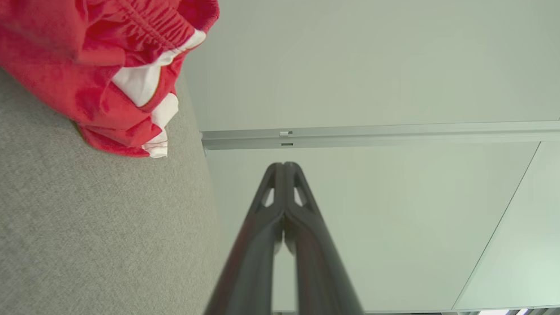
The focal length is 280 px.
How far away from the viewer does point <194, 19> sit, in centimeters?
18.3 centimeters.

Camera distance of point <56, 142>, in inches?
6.1 inches.

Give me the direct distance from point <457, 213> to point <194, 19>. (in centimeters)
87.7 centimeters.

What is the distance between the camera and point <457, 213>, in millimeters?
797 millimeters.

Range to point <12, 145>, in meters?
0.129 meters.

